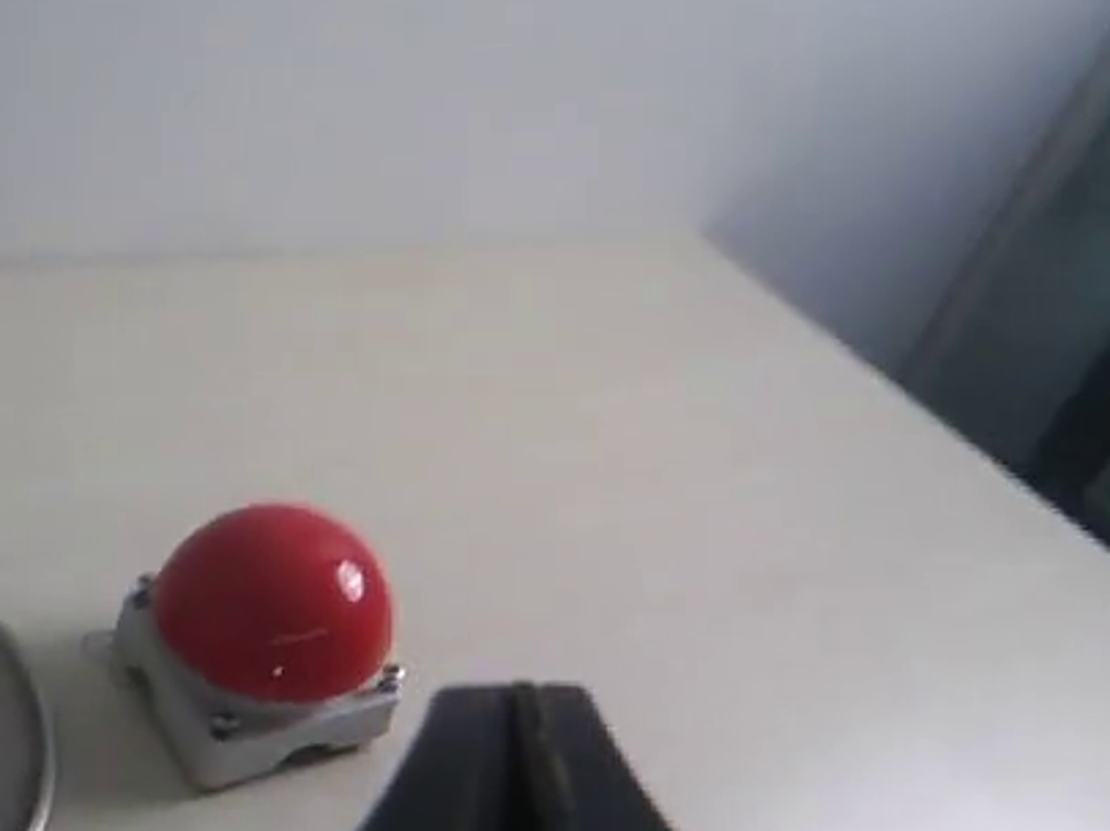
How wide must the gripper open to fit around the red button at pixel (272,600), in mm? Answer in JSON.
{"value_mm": 85}

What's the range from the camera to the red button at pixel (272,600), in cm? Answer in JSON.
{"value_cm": 48.2}

